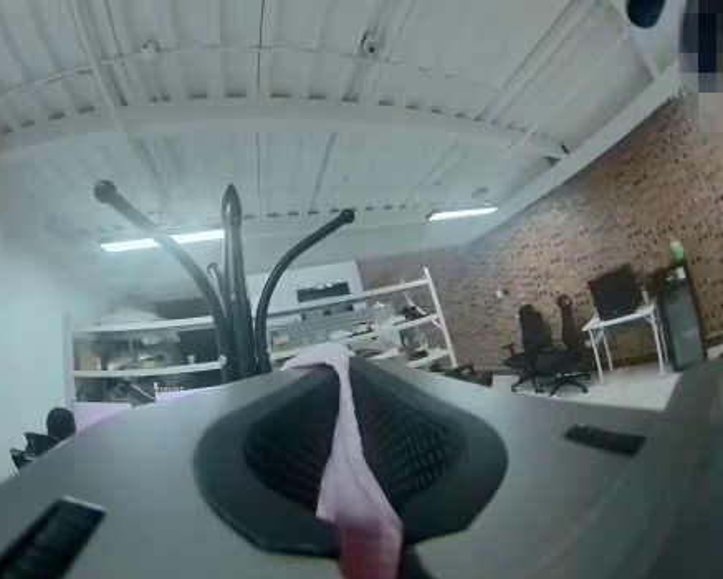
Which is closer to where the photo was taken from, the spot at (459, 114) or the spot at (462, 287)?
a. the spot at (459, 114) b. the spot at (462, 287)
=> a
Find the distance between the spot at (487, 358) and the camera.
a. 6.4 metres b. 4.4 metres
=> b
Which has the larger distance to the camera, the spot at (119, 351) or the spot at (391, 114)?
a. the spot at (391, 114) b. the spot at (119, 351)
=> b
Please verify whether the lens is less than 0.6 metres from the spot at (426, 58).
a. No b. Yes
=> a
